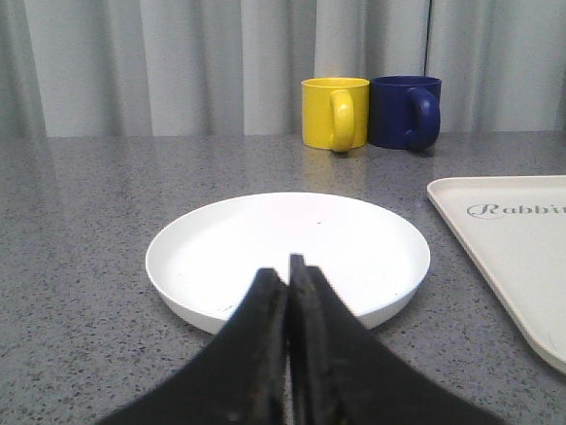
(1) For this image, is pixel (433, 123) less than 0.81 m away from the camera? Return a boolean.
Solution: True
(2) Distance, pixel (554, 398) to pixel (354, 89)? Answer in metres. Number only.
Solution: 0.429
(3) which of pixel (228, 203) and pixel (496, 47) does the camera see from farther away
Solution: pixel (496, 47)
